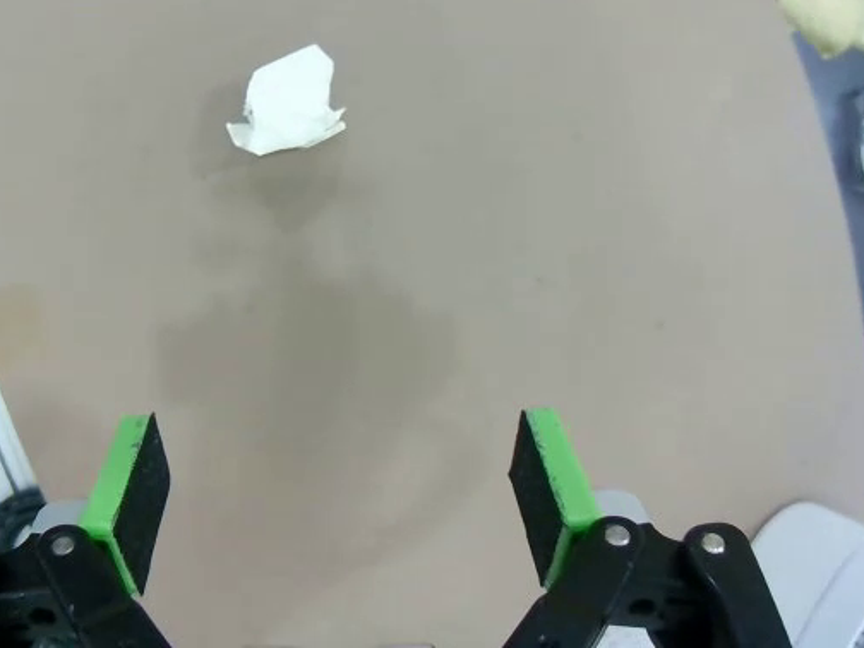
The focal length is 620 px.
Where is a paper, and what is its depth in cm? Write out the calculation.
Pixel: (288, 115)
Edges: (228, 132), (329, 87)
Span in the image = √((329 − 228)² + (132 − 87)²) = 111 px
Actual span ≈ 5.7 cm
Distance = focal length × actual span / span in the image = 620 × 5.7 / 111 = 31.8 cm
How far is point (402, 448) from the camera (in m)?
0.34
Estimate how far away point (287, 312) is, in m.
0.33
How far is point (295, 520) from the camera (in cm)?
33.4
